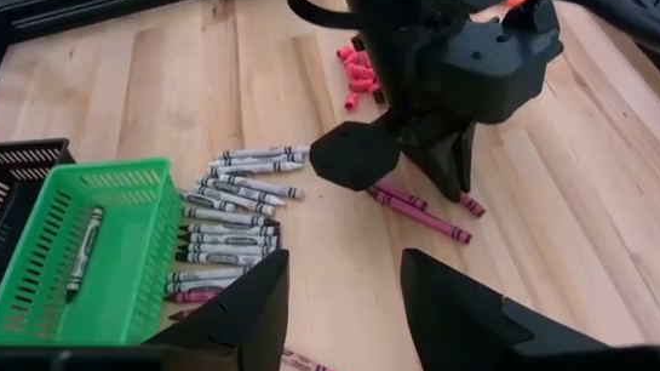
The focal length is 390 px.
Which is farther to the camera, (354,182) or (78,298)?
(78,298)

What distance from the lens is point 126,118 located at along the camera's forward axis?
42.7 cm

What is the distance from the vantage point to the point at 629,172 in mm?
322

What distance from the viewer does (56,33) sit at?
534 mm

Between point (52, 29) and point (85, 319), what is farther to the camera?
point (52, 29)

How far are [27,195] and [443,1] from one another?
0.422m

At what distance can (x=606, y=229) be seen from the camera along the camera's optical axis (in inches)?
11.81

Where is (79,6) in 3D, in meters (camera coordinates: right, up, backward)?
(-0.347, 0.247, -0.530)

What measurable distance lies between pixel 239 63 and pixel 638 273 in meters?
0.413

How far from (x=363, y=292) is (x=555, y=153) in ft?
0.659

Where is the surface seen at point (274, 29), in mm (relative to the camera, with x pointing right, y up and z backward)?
(-67, 186, -473)

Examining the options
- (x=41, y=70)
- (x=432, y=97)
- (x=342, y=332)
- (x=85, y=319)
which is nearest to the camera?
(x=432, y=97)

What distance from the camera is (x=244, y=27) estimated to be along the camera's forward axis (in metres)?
0.484

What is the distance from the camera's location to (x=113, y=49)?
49.8 centimetres

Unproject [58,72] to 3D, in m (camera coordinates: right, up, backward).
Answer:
(-0.347, 0.145, -0.487)

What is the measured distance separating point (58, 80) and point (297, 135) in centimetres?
33.4

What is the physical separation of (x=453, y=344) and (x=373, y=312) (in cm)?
21.9

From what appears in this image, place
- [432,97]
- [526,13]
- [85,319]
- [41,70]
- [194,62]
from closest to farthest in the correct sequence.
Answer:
[526,13] < [432,97] < [85,319] < [194,62] < [41,70]

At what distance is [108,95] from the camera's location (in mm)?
451

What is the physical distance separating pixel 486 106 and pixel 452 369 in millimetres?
179

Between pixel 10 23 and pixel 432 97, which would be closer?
pixel 432 97

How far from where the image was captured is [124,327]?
0.806ft

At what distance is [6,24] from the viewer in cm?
52.0
